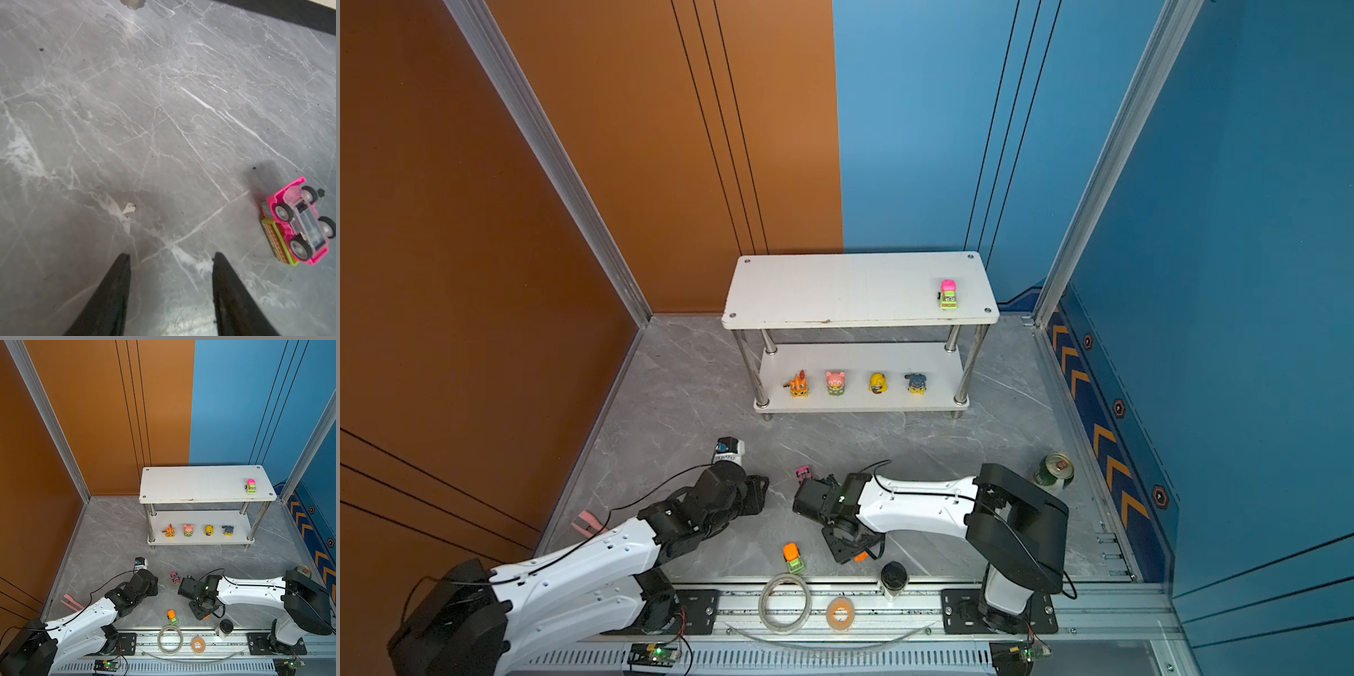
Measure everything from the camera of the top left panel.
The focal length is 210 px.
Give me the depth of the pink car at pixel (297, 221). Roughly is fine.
The depth of the pink car at pixel (297, 221) is 0.13 meters.
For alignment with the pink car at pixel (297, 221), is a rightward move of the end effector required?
yep
